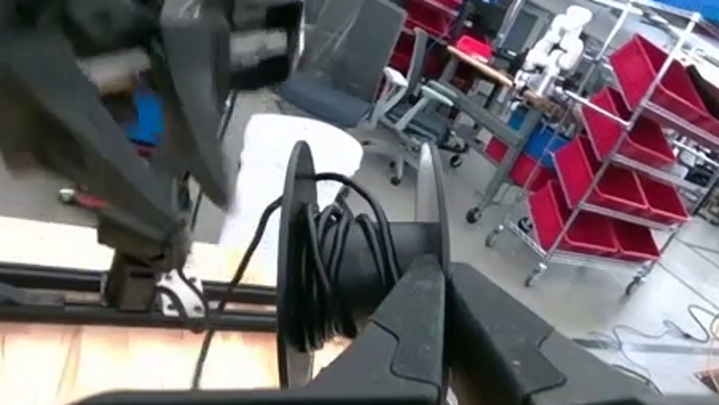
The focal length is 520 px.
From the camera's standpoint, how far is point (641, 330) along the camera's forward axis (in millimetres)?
3241

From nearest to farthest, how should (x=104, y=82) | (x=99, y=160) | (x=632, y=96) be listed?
(x=99, y=160) < (x=104, y=82) < (x=632, y=96)

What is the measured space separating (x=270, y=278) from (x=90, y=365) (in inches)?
11.37

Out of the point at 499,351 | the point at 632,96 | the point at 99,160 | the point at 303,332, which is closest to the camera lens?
the point at 499,351

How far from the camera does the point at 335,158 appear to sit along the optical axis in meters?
1.869

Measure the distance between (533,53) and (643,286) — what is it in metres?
2.115

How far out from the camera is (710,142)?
10.160 ft

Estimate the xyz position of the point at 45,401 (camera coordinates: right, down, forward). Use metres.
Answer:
(-0.285, 0.181, 0.492)

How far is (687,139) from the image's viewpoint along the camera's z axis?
320.8 cm

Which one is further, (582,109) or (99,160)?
(582,109)

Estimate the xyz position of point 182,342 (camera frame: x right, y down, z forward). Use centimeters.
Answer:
(-20.5, 16.2, 61.8)

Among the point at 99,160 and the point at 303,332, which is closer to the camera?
the point at 303,332

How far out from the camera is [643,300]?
371.0 cm

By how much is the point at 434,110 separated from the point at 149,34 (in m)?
3.728

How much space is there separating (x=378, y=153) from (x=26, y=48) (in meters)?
3.862

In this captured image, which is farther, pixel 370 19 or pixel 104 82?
pixel 370 19

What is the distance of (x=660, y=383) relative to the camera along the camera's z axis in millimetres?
2714

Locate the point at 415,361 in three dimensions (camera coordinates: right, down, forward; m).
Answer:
(0.007, 0.020, 0.064)

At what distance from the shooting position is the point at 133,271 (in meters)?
0.579

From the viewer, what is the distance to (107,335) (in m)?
0.584

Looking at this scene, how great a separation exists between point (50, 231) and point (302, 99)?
216.6 centimetres

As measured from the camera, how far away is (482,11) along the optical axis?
4.624 m

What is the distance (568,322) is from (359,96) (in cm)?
179.5
